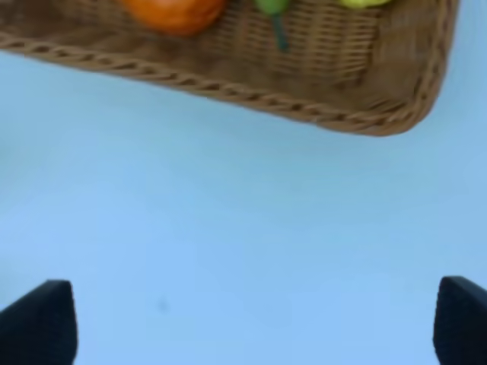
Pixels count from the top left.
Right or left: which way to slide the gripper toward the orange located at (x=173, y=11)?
left
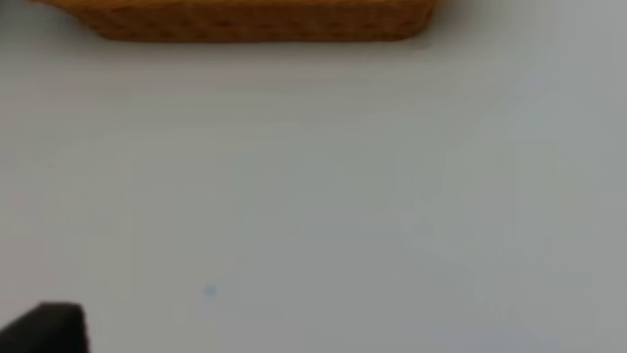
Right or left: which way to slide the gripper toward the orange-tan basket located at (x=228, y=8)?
left
